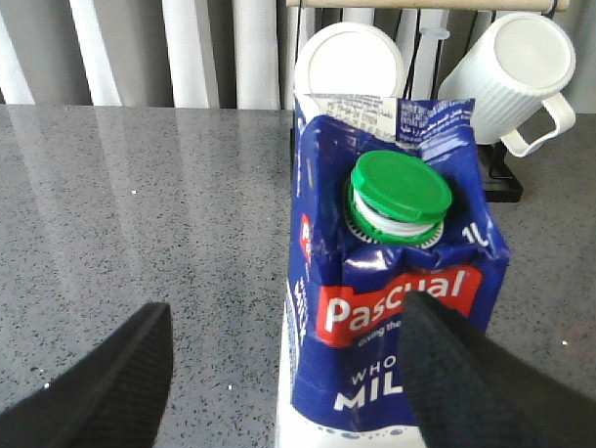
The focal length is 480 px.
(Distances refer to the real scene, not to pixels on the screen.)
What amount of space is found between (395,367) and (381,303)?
0.031m

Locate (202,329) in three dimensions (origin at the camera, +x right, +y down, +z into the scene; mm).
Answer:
(-67, 74, 342)

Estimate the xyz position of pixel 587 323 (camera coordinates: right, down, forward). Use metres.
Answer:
(0.210, 0.072, 0.353)

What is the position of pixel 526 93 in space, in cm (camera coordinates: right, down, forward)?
(17.5, -10.0, 36.6)

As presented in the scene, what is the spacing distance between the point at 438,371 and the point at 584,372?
0.287m

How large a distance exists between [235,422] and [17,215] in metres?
0.294

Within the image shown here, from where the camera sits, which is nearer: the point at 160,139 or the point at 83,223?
the point at 83,223

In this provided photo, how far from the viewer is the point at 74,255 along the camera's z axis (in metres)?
0.399

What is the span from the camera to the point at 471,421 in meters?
0.081

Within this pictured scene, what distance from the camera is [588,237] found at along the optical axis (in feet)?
1.418

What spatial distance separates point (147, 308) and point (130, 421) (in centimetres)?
2.5

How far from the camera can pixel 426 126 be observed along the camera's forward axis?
0.168m

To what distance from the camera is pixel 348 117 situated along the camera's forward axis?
0.159 meters

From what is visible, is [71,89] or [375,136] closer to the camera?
[375,136]

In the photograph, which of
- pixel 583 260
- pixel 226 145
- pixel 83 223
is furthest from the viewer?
pixel 226 145

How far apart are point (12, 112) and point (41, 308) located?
366 mm

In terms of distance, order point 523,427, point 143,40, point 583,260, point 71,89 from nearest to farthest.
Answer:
point 523,427
point 583,260
point 143,40
point 71,89

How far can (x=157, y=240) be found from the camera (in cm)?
41.7

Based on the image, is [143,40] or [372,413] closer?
[372,413]

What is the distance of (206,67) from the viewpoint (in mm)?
600

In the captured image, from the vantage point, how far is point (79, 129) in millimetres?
573

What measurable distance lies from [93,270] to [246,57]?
1.085 ft

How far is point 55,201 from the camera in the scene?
1.506 feet
